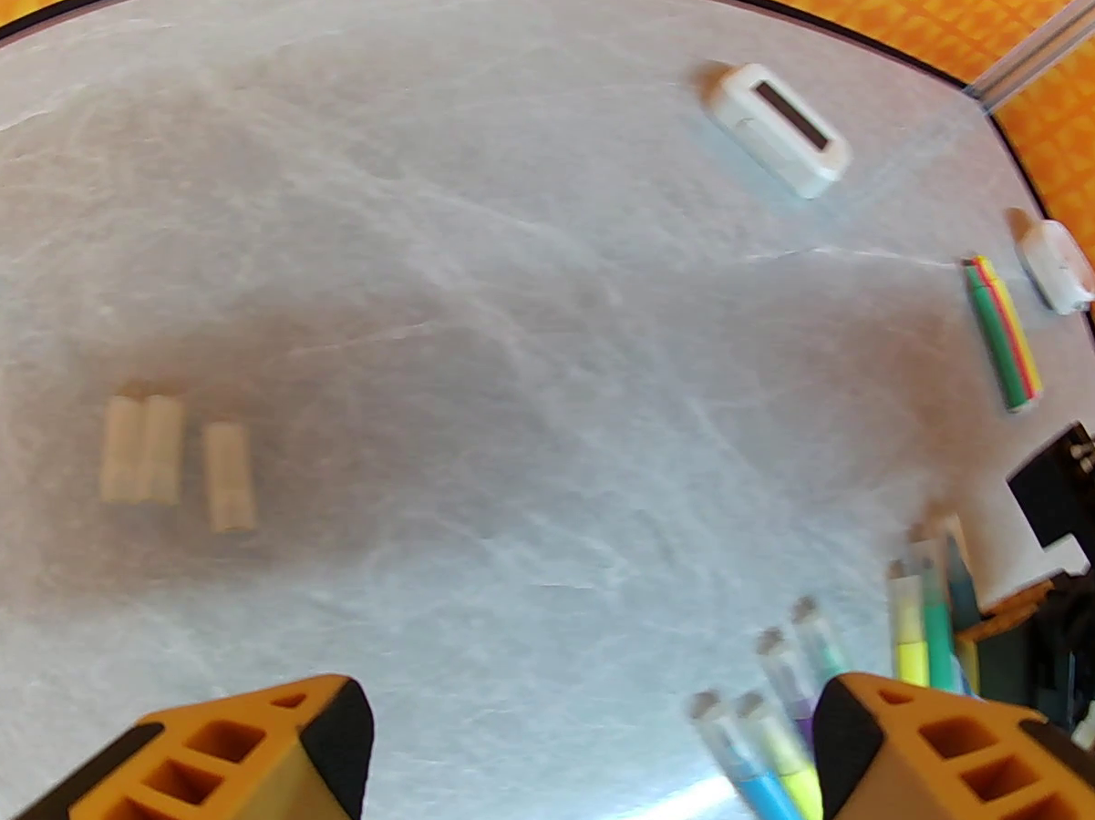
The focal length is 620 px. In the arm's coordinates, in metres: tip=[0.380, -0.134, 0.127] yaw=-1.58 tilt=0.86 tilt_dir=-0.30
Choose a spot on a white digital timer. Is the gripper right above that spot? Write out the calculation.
White digital timer: at (752, 104)
Spot straight below the gripper: (438, 644)
Gap right in the picture ≈ 0.150 m
Gap up in the picture ≈ 0.274 m
Picture right, in the arm's axes = (cos(yaw), sin(yaw)) = (cos(-1.58), sin(-1.58)) = (-0.009, -1.000)
Picture up, in the arm's axes = (-sin(yaw), cos(yaw)) = (1.000, -0.009)
Move = gap right × picture right + gap up × picture up = 0.150 × (-0.009, -1.000) + 0.274 × (1.000, -0.009) = (0.273, -0.152) m
Goal = tip + move = (0.380, -0.134) + (0.273, -0.152) = (0.653, -0.286) m
Distance to move = √(0.273² + (-0.152)²) = 0.312 m
Lined up (within 0.02 m)? 0.312 ≥ 0.02, so no
